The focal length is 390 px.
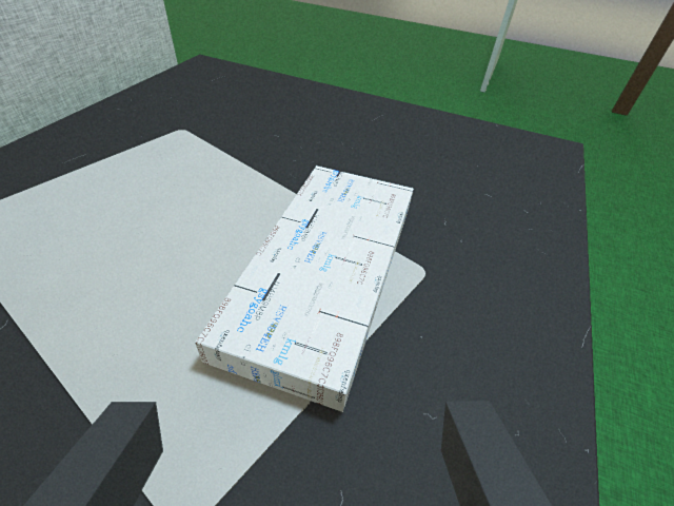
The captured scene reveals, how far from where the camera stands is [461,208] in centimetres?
43.7

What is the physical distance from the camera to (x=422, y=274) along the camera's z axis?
1.179 ft

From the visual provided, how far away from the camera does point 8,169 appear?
1.451 ft

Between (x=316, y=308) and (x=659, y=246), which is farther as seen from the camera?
(x=659, y=246)

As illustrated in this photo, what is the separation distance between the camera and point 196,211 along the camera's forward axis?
405mm

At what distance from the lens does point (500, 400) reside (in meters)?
0.28

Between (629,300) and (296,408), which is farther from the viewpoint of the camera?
(629,300)

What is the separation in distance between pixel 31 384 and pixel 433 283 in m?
0.32

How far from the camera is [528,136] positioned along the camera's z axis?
56.6cm

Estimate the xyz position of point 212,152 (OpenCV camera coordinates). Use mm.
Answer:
(-156, -126, 486)

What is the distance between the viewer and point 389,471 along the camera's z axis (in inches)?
9.56

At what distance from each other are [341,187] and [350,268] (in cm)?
11.3

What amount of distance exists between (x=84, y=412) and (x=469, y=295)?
30.6 centimetres

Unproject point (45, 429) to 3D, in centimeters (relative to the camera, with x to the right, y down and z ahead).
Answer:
(-18.7, 11.3, 24.9)

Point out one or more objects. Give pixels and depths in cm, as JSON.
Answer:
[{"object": "box", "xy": [312, 289], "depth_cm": 30.3}]

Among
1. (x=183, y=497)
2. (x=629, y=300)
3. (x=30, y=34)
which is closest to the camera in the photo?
(x=183, y=497)

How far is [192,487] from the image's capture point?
229 mm

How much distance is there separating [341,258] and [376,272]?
3.2 cm
